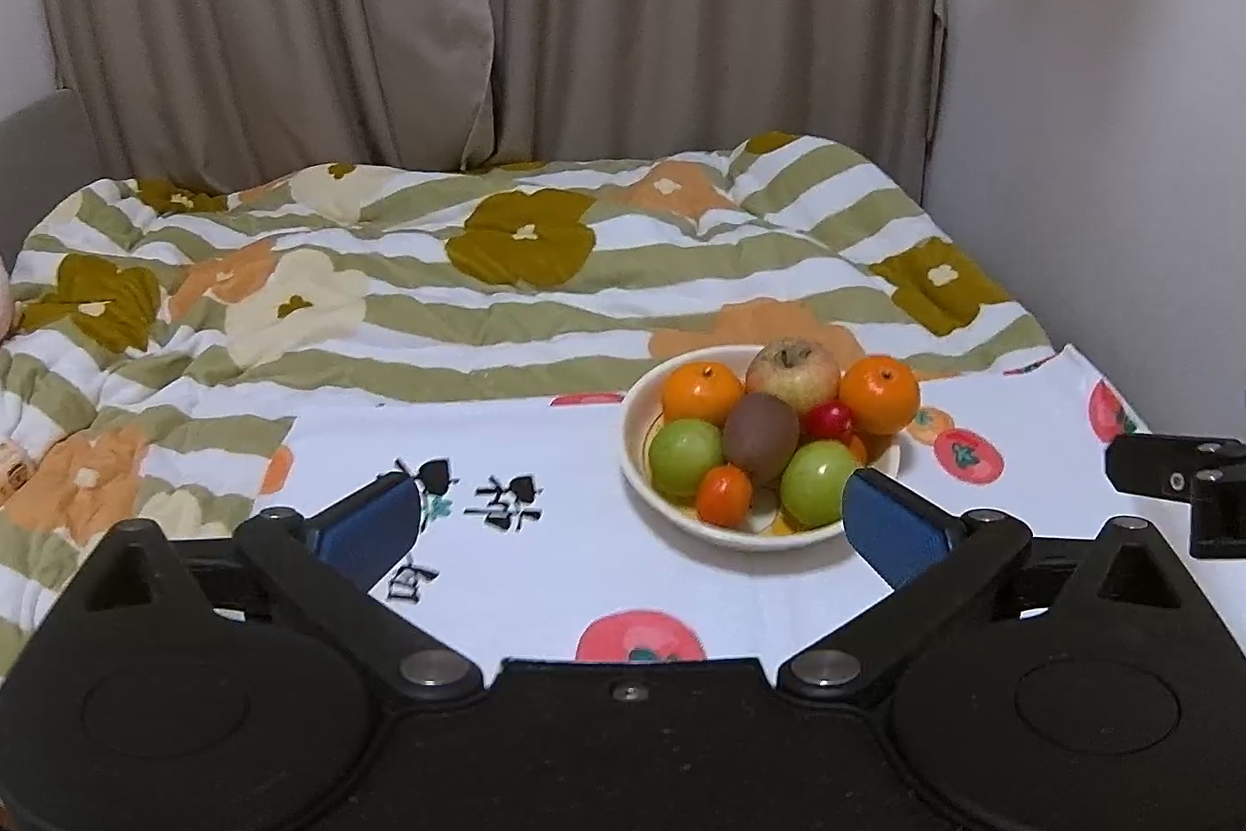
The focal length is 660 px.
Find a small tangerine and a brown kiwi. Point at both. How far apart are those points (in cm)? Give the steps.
Small tangerine: at (725, 494), depth ~ 37.8 cm
Brown kiwi: at (761, 437), depth ~ 40.2 cm
Gap across the image ~ 3.9 cm
Depth gap = 40.2 - 37.8 = 2.4 cm
Distance = sqrt(gap across the image**2 + depth gap**2) = sqrt(3.9**2 + 2.4**2) = 4.6 cm
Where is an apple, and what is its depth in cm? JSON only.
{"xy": [793, 375], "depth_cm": 44.9}
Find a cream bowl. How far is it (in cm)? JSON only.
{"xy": [641, 481], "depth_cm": 40.8}
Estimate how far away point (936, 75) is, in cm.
134.7
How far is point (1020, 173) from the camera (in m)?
1.133
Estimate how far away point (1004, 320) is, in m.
0.838
